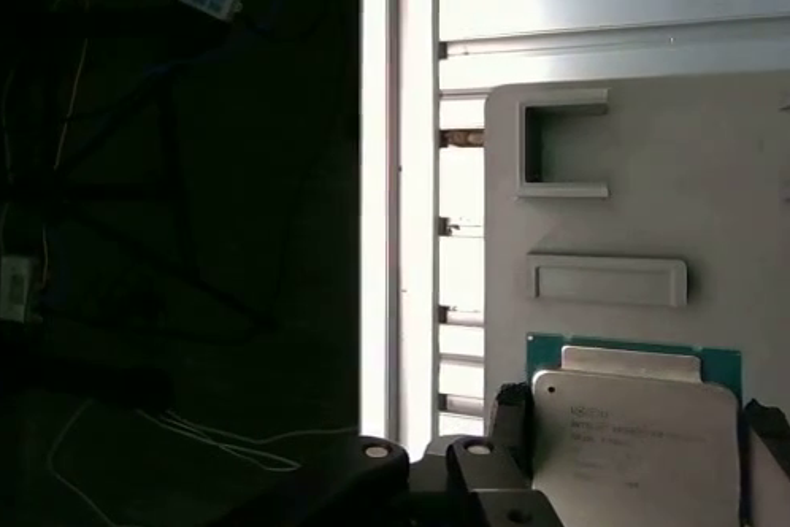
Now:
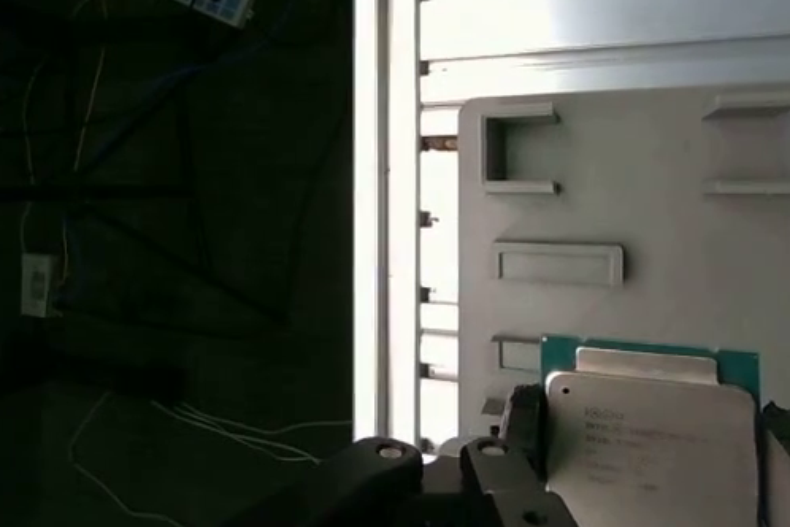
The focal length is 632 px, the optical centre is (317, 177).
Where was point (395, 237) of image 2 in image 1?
[408, 246]
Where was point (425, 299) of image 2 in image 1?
[444, 319]
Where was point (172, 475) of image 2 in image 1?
[155, 485]
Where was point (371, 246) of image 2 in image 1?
[382, 259]
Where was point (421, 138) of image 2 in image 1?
[439, 132]
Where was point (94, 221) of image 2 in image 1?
[75, 222]
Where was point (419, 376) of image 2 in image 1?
[438, 413]
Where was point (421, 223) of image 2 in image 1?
[439, 230]
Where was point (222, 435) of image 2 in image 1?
[208, 444]
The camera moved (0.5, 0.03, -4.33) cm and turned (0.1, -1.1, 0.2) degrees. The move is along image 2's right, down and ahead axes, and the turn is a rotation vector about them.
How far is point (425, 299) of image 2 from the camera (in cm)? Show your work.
Match in image 1: (444, 319)
Lens distortion: small
With the camera's turn undone = (444, 319) rotated by (-0.1, 1.1, -0.2) degrees = (457, 320)
Shift in x = 457 − 425 = 32 px
Pixels from centre = 457 − 317 = 140 px
Depth = (focal length × move right − pixels from centre × move ahead) / shift = (632 × 0.5 − 140 × (-4.33)) / 32 = (316 − (-606.2)) / 32 = 922.2 / 32 = 28.8 cm
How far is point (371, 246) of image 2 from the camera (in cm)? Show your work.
Match in image 1: (382, 259)
Lens distortion: small
With the camera's turn undone = (382, 259) rotated by (-0.1, 1.1, -0.2) degrees = (395, 260)
Shift in x = 395 − 371 = 24 px
Pixels from centre = 395 − 317 = 78 px
Depth = (focal length × move right − pixels from centre × move ahead) / shift = (632 × 0.5 − 78 × (-4.33)) / 24 = (316 − (-337.74)) / 24 = 653.74 / 24 = 27.2 cm
